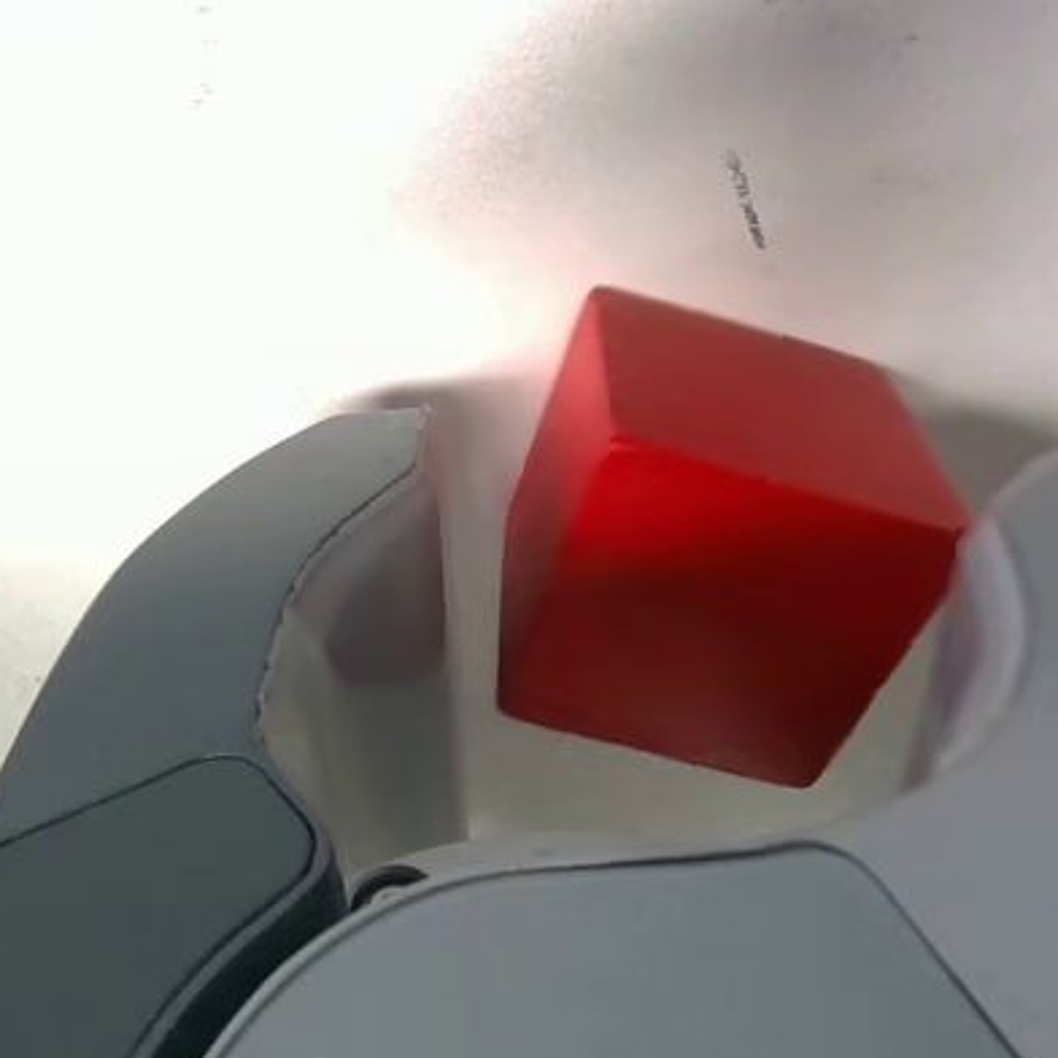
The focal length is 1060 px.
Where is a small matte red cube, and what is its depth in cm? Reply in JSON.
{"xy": [727, 535], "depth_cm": 10.2}
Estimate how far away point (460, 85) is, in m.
0.122
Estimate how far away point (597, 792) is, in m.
0.185
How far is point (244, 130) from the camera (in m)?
0.127
